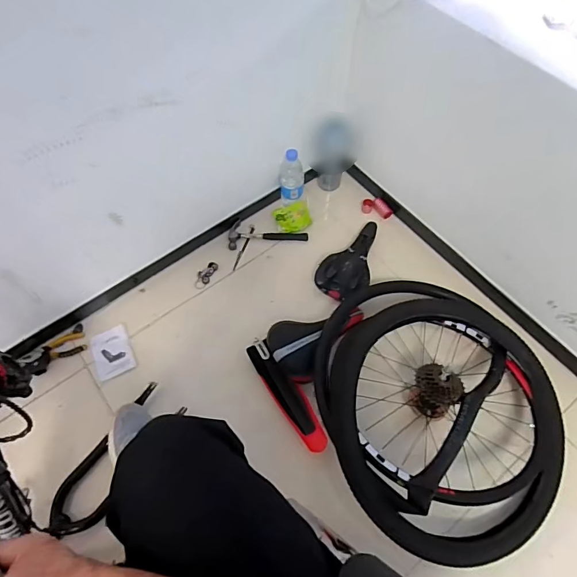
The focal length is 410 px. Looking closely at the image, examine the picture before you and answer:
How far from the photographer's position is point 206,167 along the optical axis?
1.013 m

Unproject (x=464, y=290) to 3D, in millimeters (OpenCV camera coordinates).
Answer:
(484, 6, 1140)

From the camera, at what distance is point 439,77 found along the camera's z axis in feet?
2.937

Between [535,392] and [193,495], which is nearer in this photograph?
[193,495]

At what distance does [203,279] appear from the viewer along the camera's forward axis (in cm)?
113.4

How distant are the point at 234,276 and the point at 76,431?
1.729 feet

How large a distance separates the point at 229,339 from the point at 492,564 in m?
0.707

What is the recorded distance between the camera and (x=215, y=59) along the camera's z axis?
2.965ft

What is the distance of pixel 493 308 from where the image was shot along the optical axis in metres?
1.090

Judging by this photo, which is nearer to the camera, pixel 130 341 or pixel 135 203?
pixel 135 203

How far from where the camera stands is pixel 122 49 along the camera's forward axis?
30.62 inches

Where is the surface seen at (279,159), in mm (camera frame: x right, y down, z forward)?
(-26, -354, 1135)

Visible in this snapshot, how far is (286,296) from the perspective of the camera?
1.096 meters

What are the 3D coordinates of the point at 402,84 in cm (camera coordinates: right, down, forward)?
(26.5, -47.4, 95.9)

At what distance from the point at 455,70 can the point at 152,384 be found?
0.959m

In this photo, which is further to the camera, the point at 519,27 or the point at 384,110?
the point at 384,110

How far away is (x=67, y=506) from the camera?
0.851 metres

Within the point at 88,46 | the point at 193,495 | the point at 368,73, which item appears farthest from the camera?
the point at 368,73

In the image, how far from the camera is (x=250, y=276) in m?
1.136

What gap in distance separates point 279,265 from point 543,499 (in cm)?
79.9

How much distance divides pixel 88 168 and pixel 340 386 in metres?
0.650

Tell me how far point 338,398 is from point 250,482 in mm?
401

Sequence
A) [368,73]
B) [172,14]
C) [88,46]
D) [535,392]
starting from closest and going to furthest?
1. [88,46]
2. [172,14]
3. [535,392]
4. [368,73]
